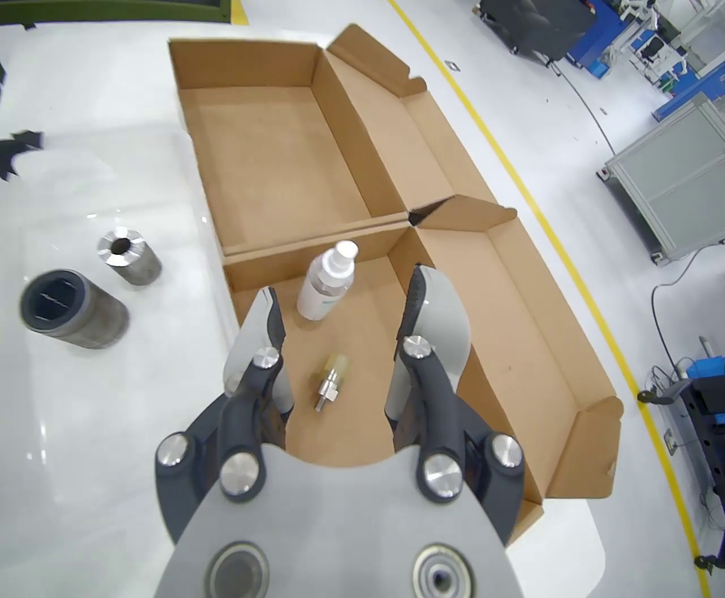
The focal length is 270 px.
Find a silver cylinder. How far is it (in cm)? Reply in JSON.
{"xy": [129, 261], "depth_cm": 23.3}
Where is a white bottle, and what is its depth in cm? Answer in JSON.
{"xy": [325, 289], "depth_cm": 22.8}
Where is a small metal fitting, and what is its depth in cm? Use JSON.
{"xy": [332, 381], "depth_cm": 27.9}
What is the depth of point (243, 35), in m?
0.44
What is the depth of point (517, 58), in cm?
219.7
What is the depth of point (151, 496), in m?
0.22
